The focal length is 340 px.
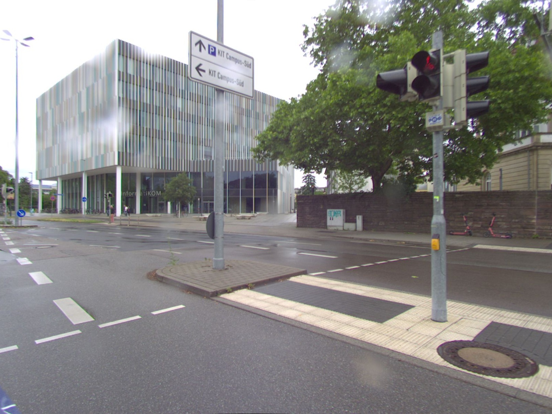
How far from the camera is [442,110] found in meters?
4.16

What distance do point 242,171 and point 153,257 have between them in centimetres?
5473

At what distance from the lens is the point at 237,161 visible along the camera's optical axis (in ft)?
210

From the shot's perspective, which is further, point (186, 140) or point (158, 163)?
point (186, 140)

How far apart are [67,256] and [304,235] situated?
13454mm

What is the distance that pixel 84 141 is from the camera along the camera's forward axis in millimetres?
61866

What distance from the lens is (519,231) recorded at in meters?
17.6

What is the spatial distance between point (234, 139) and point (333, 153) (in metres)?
56.5

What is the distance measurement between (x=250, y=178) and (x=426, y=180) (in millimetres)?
44060

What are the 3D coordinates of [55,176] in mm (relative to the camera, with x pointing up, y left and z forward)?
(6424, 48096, 72170)

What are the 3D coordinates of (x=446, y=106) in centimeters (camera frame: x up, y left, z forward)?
(115, -200, 420)

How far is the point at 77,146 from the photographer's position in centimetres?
6404

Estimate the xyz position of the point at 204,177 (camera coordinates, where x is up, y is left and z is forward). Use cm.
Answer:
(543, 1383, 6516)

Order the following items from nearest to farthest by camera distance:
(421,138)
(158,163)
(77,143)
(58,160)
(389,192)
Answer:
(421,138) < (389,192) < (158,163) < (77,143) < (58,160)

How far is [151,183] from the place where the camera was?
65.4 metres

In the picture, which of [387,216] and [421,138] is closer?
[421,138]

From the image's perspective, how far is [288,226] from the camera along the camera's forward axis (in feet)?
91.2

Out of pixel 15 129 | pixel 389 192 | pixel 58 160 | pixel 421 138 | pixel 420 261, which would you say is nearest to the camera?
pixel 420 261

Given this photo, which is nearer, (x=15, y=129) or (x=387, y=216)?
(x=387, y=216)

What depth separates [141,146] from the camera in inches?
2243

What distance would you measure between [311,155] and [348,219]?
6.52m

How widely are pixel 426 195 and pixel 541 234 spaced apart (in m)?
5.29

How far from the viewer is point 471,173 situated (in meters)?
24.0
